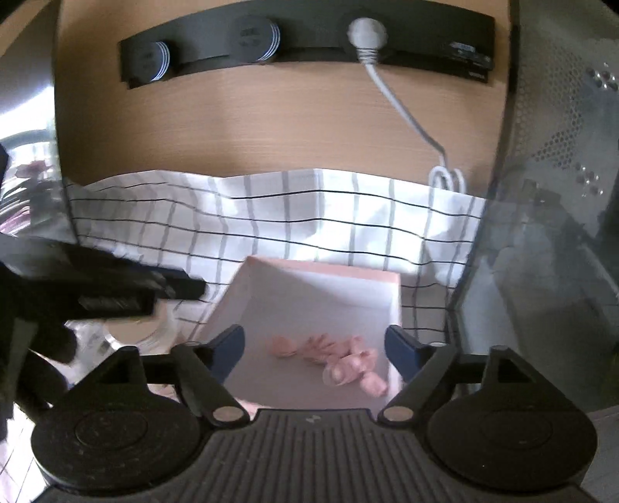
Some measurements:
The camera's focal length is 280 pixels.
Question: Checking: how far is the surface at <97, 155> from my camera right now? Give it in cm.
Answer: 39

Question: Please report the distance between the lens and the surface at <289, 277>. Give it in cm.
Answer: 37

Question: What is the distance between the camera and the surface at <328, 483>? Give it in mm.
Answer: 39

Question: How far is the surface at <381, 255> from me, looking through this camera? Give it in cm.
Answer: 37

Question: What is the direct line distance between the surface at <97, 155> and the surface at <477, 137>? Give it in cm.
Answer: 59

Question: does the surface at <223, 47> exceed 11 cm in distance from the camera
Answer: Yep

